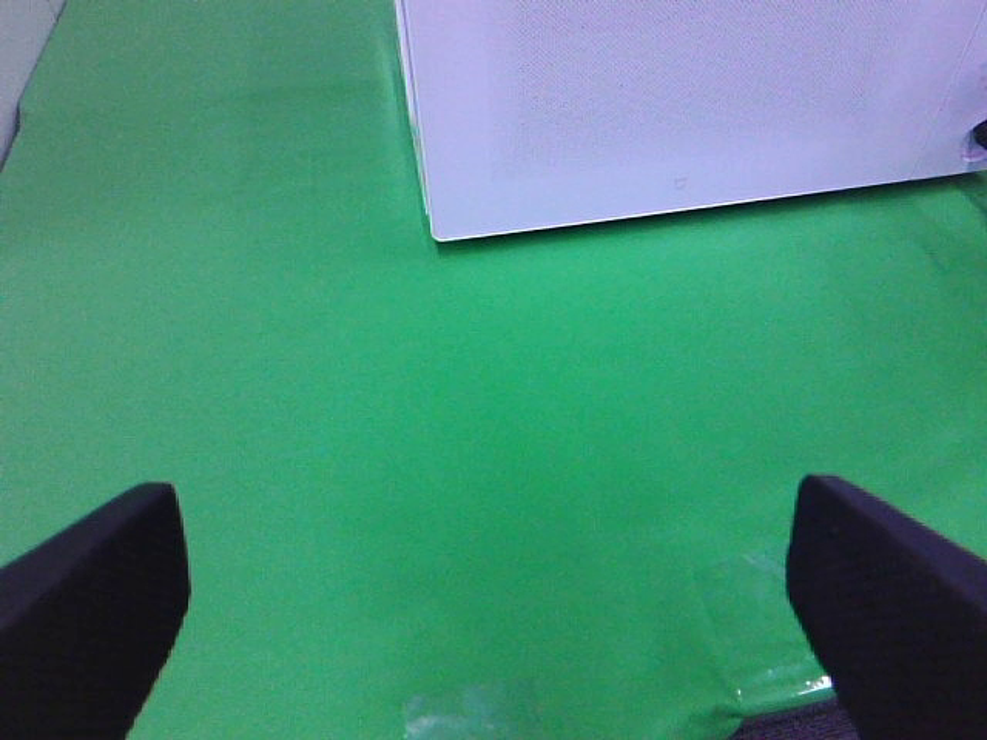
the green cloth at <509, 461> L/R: right
